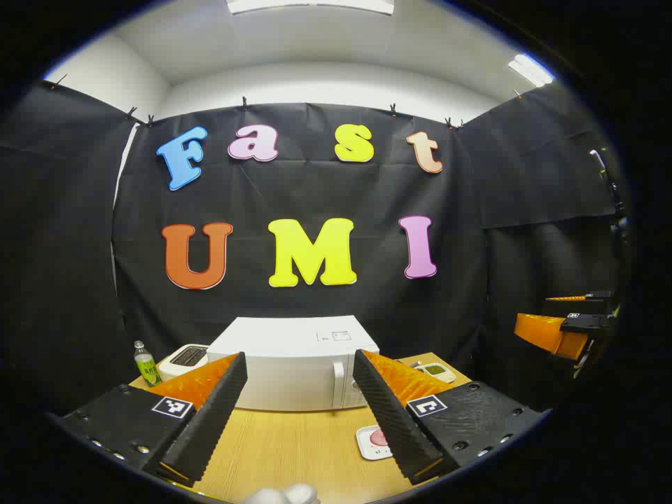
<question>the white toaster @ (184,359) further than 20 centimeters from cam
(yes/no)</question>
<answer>Yes</answer>
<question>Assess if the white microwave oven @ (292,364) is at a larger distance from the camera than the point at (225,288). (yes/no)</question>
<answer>No</answer>
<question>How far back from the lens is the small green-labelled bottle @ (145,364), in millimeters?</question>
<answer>Approximately 363 millimeters</answer>
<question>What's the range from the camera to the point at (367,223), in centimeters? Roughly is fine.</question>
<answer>Approximately 89 centimeters</answer>
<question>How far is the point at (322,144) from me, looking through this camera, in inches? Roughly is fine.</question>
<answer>Approximately 34 inches</answer>
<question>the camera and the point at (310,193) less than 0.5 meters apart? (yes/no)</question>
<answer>No</answer>
